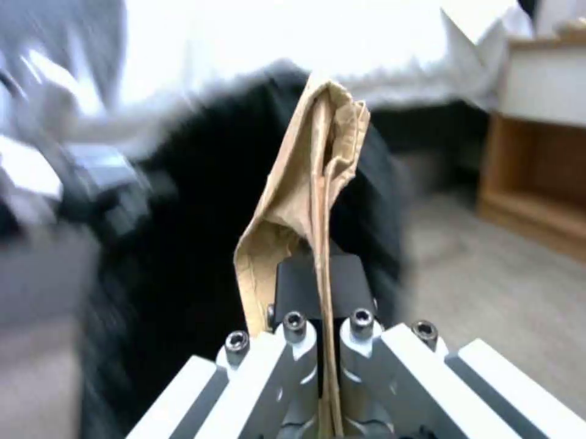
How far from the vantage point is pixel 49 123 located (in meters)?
0.228

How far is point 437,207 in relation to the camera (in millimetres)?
1133

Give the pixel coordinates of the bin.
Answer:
(201, 231)

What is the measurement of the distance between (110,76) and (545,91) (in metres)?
1.054

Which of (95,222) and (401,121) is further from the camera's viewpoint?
(401,121)

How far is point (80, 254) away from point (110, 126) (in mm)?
231

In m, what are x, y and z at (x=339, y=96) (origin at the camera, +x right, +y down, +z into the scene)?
(0.019, -0.036, 0.121)

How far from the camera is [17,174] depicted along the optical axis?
0.704 feet

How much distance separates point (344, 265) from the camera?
11.4cm

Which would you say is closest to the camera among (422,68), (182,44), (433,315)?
(182,44)

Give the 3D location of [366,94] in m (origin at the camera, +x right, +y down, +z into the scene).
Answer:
(0.181, -0.225, 0.738)

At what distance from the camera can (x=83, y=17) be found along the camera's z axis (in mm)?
440

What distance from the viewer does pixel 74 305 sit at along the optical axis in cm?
61.8

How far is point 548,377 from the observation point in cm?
51.0

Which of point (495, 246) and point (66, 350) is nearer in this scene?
point (66, 350)

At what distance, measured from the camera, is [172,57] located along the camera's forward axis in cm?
50.6

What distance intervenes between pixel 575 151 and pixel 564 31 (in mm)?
404

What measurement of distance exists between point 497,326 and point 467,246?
0.311 metres
